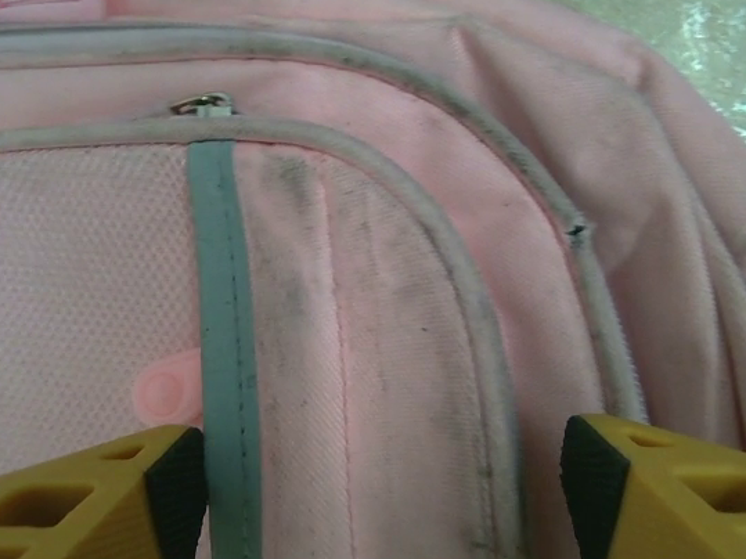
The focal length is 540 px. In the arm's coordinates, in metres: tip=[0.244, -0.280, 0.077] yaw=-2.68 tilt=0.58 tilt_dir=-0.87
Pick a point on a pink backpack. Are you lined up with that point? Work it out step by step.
Pink backpack: at (395, 263)
Going straight down, the gripper lands at: (393, 437)
Gap right in the picture ≈ 0.000 m
Gap up in the picture ≈ 0.032 m
Picture right, in the arm's axes = (cos(yaw), sin(yaw)) = (cos(-2.68), sin(-2.68)) = (-0.895, -0.445)
Picture up, in the arm's axes = (-sin(yaw), cos(yaw)) = (0.445, -0.895)
Move = gap right · picture right + gap up · picture up = 0.000 · (-0.895, -0.445) + 0.032 · (0.445, -0.895) = (0.014, -0.029) m
Target = tip + move = (0.244, -0.280) + (0.014, -0.029) = (0.258, -0.309) m
Length of the move = √(0.014² + (-0.029)²) = 0.032 m
Lined up (within 0.02 m)? 0.032 ≥ 0.02, so no
